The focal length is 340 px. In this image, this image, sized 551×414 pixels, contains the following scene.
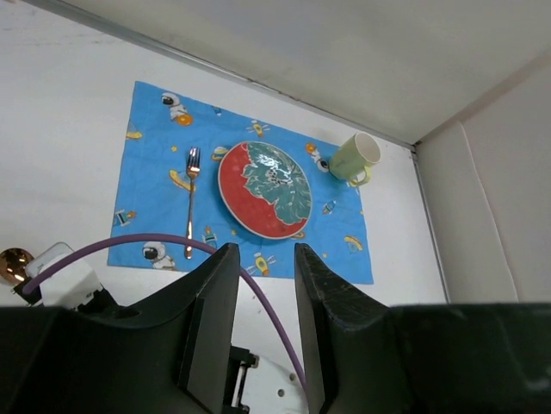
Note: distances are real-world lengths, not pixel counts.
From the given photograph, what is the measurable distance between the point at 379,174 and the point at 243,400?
756 mm

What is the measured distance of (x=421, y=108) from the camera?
0.96 metres

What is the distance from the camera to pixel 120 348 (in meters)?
0.05

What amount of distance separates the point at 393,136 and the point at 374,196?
0.29m

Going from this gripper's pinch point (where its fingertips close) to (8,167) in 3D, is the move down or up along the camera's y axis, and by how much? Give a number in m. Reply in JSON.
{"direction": "up", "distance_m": 0.080}

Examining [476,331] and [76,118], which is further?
[76,118]

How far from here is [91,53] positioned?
2.024 ft

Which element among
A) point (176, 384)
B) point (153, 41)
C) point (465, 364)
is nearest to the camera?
point (465, 364)

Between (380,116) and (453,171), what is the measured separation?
0.901 ft

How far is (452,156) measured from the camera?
39.90 inches

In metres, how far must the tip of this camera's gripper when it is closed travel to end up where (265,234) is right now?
0.49

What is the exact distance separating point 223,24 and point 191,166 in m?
0.31

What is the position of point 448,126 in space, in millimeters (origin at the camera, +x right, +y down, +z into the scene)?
(528, -265, 1037)

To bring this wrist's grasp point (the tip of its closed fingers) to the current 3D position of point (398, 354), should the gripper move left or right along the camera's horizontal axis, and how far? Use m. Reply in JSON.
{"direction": "right", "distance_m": 0.018}

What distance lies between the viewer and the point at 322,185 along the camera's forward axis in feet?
2.63

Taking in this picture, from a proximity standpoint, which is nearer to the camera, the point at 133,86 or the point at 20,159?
the point at 20,159

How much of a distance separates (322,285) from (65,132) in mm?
591

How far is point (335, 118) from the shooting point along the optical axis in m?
0.93

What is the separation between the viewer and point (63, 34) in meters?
0.60

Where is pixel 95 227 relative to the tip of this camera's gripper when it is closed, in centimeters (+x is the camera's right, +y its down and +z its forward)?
(-27.3, 0.7, 36.2)

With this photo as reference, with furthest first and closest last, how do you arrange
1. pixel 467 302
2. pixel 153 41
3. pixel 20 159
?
1. pixel 467 302
2. pixel 153 41
3. pixel 20 159

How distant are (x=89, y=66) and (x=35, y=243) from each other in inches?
13.27

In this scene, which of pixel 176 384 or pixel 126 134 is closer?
pixel 176 384

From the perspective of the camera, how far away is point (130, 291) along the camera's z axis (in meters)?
0.50

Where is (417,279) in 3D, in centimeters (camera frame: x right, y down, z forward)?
(36.0, 17.2, 86.1)

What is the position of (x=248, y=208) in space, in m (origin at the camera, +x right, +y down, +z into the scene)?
(-0.057, -0.007, 0.654)

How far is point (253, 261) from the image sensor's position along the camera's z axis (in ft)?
2.07
